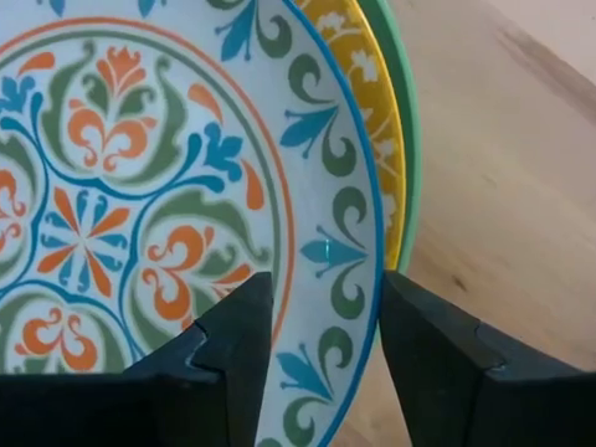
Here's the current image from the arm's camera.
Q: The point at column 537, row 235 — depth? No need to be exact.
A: Around 0.16 metres.
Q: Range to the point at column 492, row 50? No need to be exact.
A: Somewhere near 0.16 metres.
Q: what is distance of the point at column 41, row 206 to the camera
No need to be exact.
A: Depth: 0.16 metres.
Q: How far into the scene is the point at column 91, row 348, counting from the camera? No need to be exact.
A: Approximately 0.15 metres.
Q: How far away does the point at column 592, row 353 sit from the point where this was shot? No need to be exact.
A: That's 0.16 metres.
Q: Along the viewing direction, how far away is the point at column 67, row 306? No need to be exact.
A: It's 0.15 metres away.
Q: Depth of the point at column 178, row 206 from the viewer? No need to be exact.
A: About 0.15 metres.
